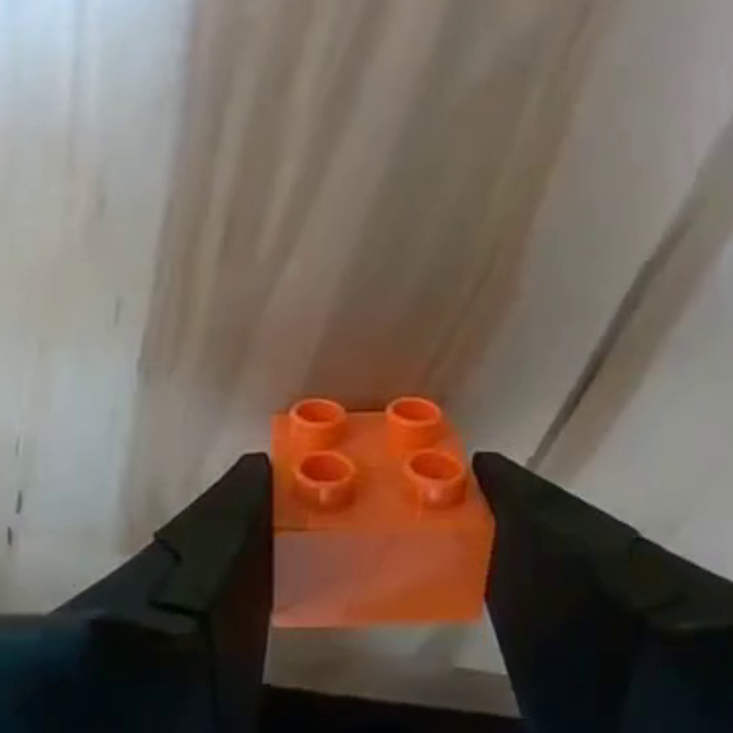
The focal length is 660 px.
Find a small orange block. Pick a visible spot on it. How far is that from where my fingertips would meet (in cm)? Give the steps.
Where the fingertips would meet: at (370, 489), depth ~ 11.0 cm
Small orange block: at (381, 520), depth ~ 9.1 cm
Forward = object depth - fingertip depth = 9.1 - 11.0 = -1.9 cm
Right of the fingertips ~ 0.0 cm
Down from the fingertips ~ 0.1 cm
Straight-line distance = sqrt(forward**2 + right**2 + down**2) = sqrt((-1.9)**2 + 0.0**2 + 0.1**2) = 1.9 cm
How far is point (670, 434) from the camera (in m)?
0.14
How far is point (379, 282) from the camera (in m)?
0.11
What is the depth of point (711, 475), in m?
0.15
